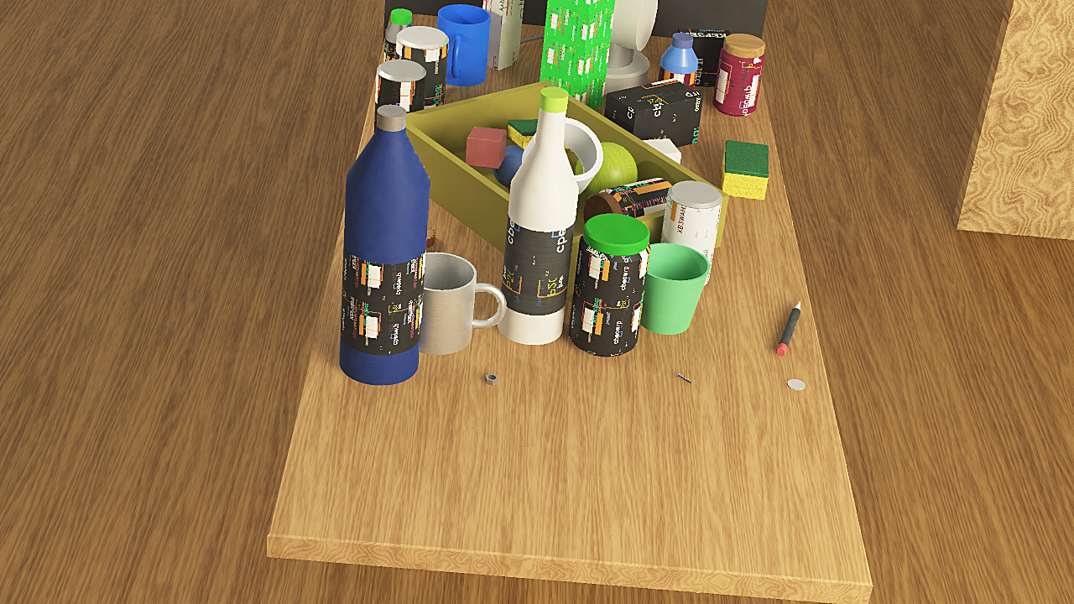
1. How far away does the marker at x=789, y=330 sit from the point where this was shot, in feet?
7 ft, roughly.
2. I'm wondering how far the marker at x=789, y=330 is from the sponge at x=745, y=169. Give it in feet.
Roughly 1 ft in a straight line.
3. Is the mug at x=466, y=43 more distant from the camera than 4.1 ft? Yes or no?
yes
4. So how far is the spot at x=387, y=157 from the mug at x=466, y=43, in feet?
About 3 ft, straight-line.
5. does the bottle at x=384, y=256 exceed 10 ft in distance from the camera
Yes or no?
no
